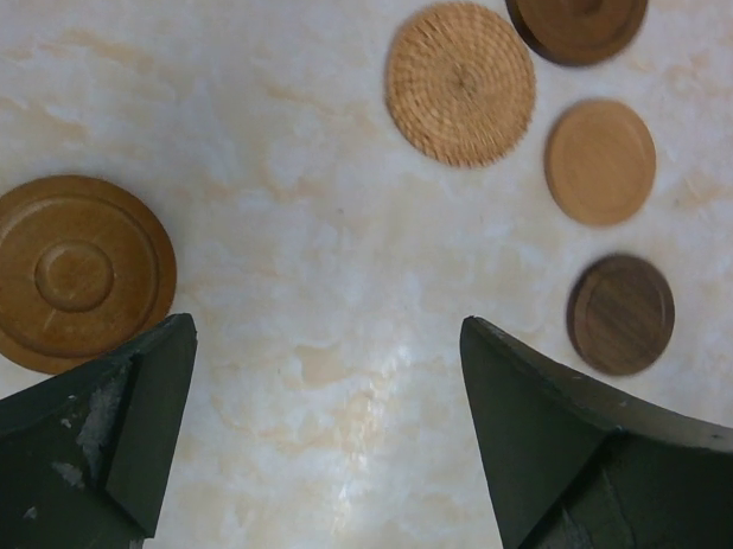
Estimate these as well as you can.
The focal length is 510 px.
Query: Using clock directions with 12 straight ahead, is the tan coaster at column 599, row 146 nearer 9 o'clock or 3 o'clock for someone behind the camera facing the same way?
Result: 3 o'clock
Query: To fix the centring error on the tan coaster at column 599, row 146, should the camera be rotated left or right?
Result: Right
